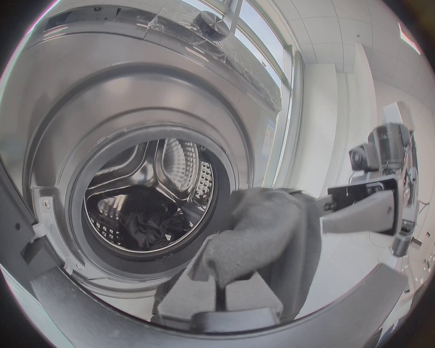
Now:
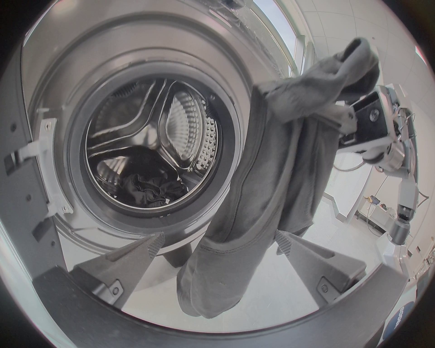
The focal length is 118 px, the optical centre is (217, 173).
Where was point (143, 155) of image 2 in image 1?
[142, 190]
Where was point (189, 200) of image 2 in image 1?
[190, 238]
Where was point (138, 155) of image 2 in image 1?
[137, 191]
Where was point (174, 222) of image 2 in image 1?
[177, 264]
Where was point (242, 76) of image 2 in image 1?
[232, 119]
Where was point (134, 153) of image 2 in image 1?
[132, 190]
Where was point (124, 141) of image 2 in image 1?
[122, 180]
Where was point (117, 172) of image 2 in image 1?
[118, 209]
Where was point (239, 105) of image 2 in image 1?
[231, 150]
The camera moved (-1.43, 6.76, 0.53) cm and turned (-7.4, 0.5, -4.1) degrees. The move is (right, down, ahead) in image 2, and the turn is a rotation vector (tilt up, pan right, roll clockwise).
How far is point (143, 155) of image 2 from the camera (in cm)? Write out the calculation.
Same point in image 1: (142, 190)
Lens distortion: too large to triangulate
Depth ≈ 40.1 cm
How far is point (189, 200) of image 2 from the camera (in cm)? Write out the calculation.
Same point in image 1: (190, 238)
Lens distortion: too large to triangulate
Depth ≈ 32.8 cm
